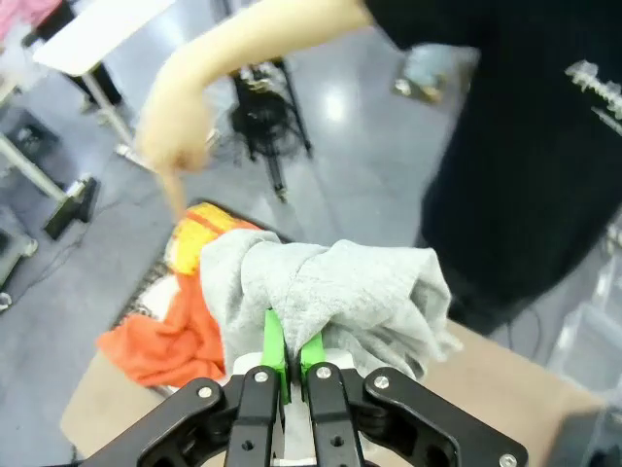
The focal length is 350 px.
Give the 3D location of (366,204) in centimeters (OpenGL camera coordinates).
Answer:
(27.0, 18.4, -168.6)

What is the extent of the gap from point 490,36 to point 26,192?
108.32 inches

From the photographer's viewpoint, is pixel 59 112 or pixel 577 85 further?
pixel 59 112

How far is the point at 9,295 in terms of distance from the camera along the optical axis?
5.227ft

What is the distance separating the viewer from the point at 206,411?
0.283 ft

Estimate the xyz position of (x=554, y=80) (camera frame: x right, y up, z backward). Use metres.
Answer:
(0.258, 0.172, -0.283)

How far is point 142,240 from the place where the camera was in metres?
1.685

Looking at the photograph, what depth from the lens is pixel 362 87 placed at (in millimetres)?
2038

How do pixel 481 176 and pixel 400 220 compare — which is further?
pixel 400 220

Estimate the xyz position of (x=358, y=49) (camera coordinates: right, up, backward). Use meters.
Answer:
(0.330, 1.349, -2.204)

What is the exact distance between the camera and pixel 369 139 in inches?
73.08

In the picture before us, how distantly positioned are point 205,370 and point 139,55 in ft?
9.665

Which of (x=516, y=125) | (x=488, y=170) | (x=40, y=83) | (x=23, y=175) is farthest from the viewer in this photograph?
(x=40, y=83)

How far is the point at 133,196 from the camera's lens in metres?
1.812

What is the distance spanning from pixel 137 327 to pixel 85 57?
1.197 metres

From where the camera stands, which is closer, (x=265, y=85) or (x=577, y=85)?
(x=577, y=85)

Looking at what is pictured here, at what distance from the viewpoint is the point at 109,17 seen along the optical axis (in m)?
1.173

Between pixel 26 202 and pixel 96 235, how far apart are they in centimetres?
83.5

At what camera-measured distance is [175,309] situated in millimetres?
466

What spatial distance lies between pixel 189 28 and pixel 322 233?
7.554 ft

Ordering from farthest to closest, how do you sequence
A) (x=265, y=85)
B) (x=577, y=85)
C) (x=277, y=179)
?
(x=277, y=179)
(x=265, y=85)
(x=577, y=85)

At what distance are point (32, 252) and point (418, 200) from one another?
221.7 centimetres

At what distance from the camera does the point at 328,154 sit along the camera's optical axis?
1830mm
